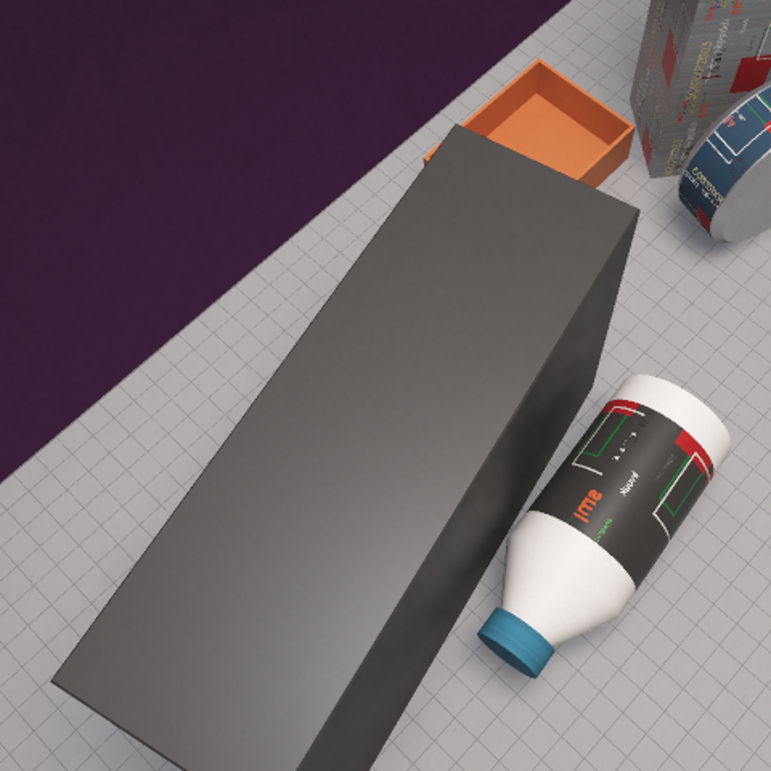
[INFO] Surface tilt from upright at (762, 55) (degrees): 0 degrees
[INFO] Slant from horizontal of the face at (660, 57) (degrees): 90 degrees
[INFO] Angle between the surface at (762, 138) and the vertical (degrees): 63 degrees
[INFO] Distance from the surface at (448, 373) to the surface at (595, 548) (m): 0.12 m
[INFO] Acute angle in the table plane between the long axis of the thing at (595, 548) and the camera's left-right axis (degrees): 52 degrees
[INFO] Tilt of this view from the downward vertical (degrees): 25 degrees
